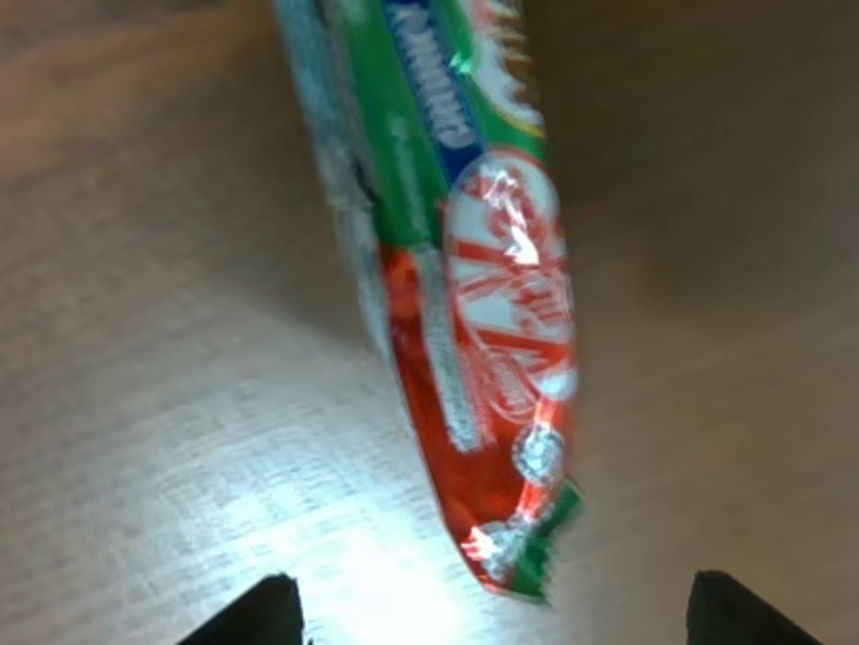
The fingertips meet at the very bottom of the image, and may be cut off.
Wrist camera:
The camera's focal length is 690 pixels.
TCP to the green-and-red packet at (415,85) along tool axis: 31 millimetres
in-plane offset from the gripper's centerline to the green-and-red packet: left by 10 millimetres and up by 69 millimetres
